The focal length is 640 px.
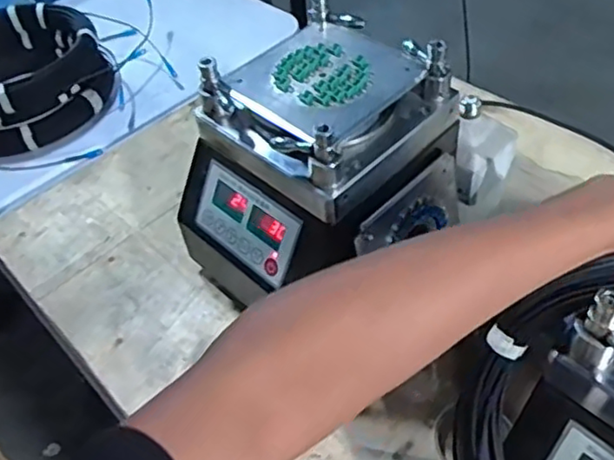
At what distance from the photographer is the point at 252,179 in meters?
0.719

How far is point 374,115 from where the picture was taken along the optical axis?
2.183 ft

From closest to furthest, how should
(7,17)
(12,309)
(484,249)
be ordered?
(484,249), (7,17), (12,309)

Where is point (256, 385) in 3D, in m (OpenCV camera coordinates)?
(-0.024, 0.073, 0.312)

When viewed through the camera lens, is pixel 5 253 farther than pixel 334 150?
Yes

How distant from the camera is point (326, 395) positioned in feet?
1.079

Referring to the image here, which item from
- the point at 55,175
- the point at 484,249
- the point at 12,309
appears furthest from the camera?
the point at 12,309

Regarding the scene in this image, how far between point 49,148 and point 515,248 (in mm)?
968

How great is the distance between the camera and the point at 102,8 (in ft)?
5.441

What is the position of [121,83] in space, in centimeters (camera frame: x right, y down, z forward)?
(-34.6, -27.3, 117.6)

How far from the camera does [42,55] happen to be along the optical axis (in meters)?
1.318

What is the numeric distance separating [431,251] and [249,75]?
16.26 inches

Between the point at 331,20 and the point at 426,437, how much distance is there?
49.1cm

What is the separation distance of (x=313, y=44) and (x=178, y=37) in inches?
28.77

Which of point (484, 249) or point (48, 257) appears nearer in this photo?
point (484, 249)

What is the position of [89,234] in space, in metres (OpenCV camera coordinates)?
(-0.317, 0.006, 0.941)

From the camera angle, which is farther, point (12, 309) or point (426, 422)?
point (12, 309)

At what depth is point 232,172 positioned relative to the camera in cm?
74.0

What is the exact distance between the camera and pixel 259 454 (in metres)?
0.310

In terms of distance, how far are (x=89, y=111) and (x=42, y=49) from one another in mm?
261

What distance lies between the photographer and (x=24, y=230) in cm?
96.0

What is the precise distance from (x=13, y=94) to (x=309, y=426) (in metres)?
0.928

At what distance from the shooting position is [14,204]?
1038 mm
